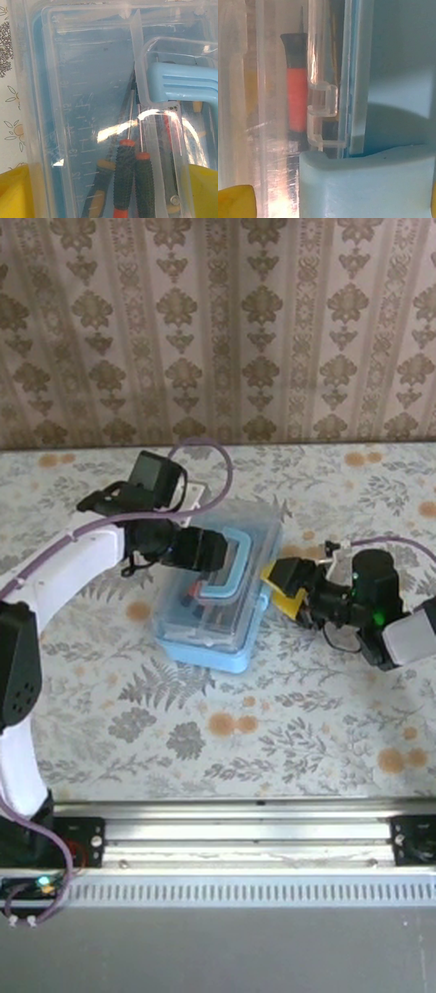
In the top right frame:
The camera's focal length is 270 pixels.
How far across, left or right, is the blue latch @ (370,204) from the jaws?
0.008 m to the right.

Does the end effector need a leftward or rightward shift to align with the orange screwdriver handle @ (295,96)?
Left.

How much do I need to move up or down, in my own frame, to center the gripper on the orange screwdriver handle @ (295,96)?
0.033 m up.

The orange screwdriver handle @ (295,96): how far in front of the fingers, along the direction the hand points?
0.014 m.

